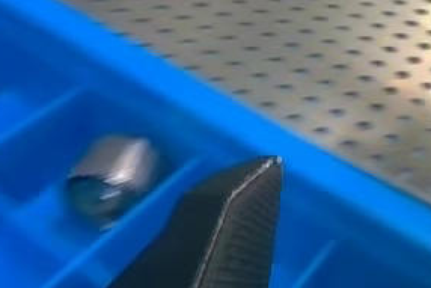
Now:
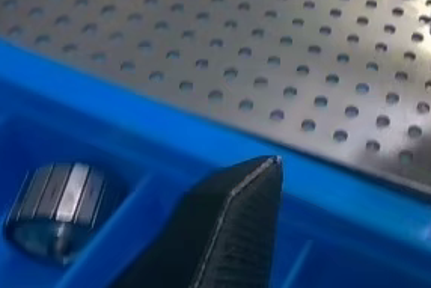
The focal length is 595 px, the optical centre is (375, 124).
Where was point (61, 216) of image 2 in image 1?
[114, 180]
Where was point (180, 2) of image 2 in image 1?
[247, 20]
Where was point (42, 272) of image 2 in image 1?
[86, 233]
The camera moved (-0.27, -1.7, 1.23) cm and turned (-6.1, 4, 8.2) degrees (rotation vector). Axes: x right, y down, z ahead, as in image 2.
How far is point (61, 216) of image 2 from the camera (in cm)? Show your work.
Same point in image 1: (114, 180)
Lens distortion: too large to triangulate
Depth ≈ 18.1 cm
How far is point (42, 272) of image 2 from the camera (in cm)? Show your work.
Same point in image 1: (86, 233)
Lens distortion: small
Without the rotation = (86, 233) rotated by (6.1, -4, -8.2) degrees = (53, 215)
Disparity in y = 215 − 272 = -57 px
Pixels from centre = 215 − 124 = 91 px
Depth = (focal length × move down − pixels from centre × move ahead) ÷ disparity = (595 × (-1.7) − 91 × 1.23) ÷ (-57) = (-1011.5 − 111.93) ÷ (-57) = -1123.43 ÷ (-57) = 19.7 cm
